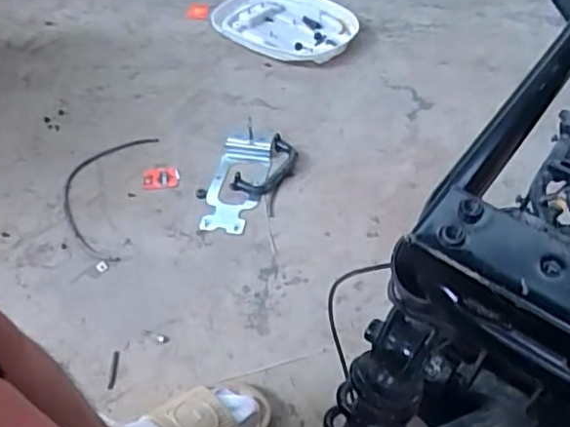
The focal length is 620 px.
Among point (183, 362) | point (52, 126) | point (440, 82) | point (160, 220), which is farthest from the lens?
point (440, 82)

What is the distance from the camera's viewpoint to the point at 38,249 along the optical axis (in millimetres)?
1083

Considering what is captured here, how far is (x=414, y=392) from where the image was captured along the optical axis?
0.334 m

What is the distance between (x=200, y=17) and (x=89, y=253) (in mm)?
774

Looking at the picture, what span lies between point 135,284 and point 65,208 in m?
0.233

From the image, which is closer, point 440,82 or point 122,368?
point 122,368

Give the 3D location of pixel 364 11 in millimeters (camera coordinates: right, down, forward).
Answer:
(202, -514, 1574)

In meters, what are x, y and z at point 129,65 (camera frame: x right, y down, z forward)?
(-0.360, -0.342, 1.436)

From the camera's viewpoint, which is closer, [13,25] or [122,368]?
[122,368]

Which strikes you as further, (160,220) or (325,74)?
(325,74)

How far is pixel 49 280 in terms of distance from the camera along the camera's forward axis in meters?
1.052

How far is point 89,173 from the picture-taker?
121.4 centimetres

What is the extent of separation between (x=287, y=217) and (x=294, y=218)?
0.013 metres

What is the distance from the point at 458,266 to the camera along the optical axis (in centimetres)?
22.9

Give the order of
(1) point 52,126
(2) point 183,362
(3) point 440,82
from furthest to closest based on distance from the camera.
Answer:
1. (3) point 440,82
2. (1) point 52,126
3. (2) point 183,362

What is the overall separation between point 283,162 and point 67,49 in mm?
639

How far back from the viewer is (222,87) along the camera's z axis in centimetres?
138.5

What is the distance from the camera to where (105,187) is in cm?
118.6

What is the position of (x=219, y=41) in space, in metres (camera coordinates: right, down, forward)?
(-0.162, -0.424, 1.529)

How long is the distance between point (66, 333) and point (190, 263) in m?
0.227

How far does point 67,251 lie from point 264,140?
1.400 ft

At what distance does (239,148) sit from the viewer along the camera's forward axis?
1.229 meters

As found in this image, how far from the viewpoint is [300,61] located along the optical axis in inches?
56.93
